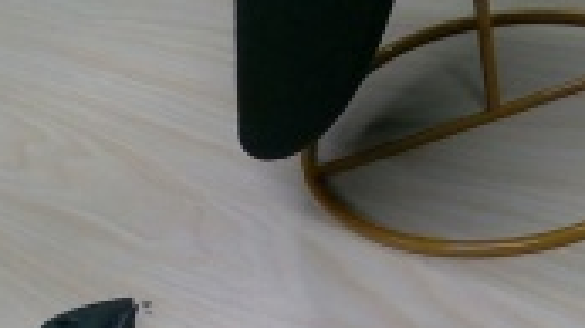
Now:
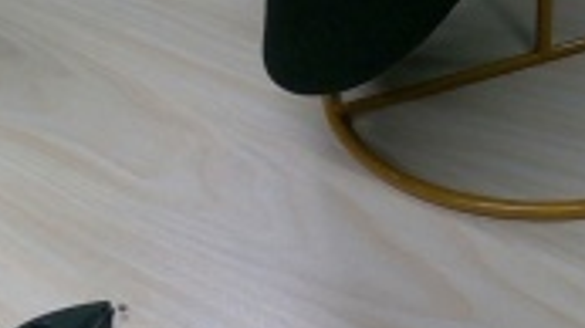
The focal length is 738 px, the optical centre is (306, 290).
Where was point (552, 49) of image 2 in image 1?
[503, 107]
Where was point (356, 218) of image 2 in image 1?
[327, 263]
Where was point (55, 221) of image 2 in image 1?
[72, 280]
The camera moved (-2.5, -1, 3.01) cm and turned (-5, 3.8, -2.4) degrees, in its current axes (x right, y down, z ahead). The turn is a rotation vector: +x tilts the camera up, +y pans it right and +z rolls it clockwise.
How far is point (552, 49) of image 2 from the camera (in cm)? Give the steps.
In image 1: (503, 107)
Lens distortion: small
Corrected for the turn = (503, 107) rotated by (5, -3.8, 2.4) degrees = (465, 48)
Disparity in x = 465 - 552 = -87 px
Pixels from centre = 465 - 306 = 159 px
Depth = (focal length * move right - pixels from centre * move ahead) / disparity = (738 * (-2.5) - 159 * 3.01) / (-87) = (-1845 - 478.59) / (-87) = -2323.59 / (-87) = 26.7 cm
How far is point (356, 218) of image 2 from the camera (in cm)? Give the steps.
In image 1: (327, 263)
Lens distortion: small
Corrected for the turn = (327, 263) rotated by (5, -3.8, 2.4) degrees = (280, 198)
Disparity in x = 280 - 356 = -76 px
Pixels from centre = 280 - 306 = -26 px
Depth = (focal length * move right - pixels from centre * move ahead) / disparity = (738 * (-2.5) - (-26) * 3.01) / (-76) = (-1845 - (-78.26)) / (-76) = -1766.74 / (-76) = 23.2 cm
